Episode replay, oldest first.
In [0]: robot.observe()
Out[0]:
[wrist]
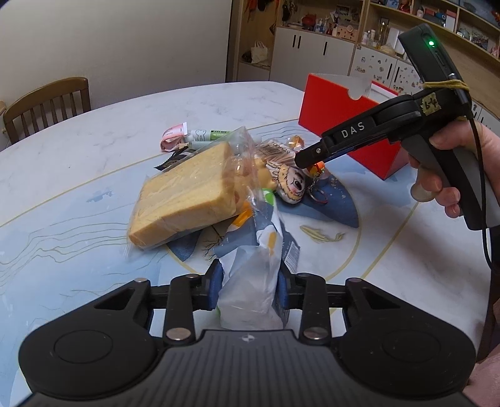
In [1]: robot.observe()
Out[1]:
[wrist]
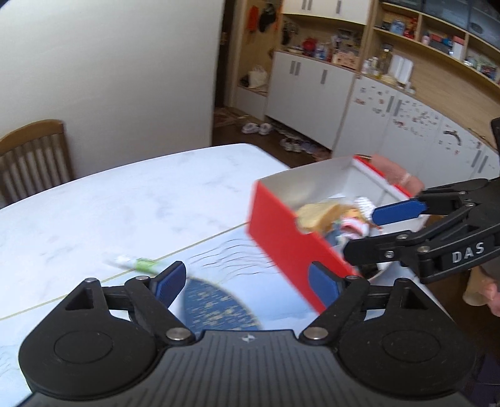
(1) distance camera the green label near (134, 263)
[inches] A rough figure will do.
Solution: About 12 inches from the camera.
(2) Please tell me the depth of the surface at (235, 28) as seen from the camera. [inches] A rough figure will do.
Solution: Around 91 inches.
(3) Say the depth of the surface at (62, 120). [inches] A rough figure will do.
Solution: It's about 30 inches away.
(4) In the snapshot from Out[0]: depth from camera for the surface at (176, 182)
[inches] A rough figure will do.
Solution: Depth: 8 inches.
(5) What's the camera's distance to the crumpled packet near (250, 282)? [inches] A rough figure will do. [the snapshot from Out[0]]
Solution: 5 inches from the camera.
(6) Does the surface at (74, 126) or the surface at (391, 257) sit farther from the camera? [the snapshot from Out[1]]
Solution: The surface at (74, 126) is farther.
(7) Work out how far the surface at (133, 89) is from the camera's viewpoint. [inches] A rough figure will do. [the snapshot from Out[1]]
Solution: Roughly 37 inches.
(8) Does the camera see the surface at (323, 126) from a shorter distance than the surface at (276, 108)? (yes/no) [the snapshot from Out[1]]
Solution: yes
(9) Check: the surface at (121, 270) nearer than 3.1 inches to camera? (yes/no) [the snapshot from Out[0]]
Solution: no
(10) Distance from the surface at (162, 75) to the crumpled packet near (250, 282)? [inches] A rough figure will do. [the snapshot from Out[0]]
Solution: It's about 50 inches.
